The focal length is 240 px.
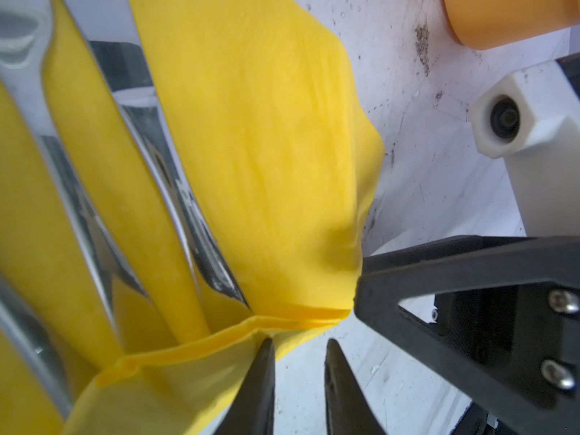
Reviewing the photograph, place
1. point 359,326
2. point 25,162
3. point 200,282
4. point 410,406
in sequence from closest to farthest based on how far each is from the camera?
1. point 25,162
2. point 200,282
3. point 359,326
4. point 410,406

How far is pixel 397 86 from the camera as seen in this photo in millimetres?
139

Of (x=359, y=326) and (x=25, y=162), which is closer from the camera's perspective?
(x=25, y=162)

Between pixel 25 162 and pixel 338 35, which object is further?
pixel 338 35

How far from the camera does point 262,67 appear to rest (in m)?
0.089

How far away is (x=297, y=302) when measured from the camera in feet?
0.364

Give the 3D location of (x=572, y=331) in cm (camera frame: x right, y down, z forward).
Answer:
(8.7, 3.3, 7.1)

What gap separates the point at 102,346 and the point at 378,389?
164 mm

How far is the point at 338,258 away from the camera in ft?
0.383

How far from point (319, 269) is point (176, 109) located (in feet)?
0.269

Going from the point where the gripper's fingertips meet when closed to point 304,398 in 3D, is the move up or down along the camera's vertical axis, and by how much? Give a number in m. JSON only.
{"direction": "down", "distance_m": 0.041}

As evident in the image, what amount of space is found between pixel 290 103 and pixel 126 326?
0.091m

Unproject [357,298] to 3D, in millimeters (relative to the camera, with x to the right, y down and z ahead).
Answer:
(26, 29, 93)

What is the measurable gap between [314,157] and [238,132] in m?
0.032

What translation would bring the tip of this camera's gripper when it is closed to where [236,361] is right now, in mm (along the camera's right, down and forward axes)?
(-25, 2, 1)

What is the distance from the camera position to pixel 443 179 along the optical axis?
0.178 m

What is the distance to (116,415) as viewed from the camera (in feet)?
0.261

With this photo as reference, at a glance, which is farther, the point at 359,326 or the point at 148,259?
the point at 359,326

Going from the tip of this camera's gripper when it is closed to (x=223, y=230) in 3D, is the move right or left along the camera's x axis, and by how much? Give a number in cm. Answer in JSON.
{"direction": "left", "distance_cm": 2.9}

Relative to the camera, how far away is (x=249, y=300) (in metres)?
0.102

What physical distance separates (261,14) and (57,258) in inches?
3.77

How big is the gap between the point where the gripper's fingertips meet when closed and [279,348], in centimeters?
1.7

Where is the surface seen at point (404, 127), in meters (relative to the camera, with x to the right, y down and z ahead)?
(0.071, -0.052, 0.147)

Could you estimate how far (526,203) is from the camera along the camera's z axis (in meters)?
0.123

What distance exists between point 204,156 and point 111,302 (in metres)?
0.052

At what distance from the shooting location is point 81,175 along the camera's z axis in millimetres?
71

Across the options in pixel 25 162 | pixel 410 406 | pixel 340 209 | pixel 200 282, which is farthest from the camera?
pixel 410 406
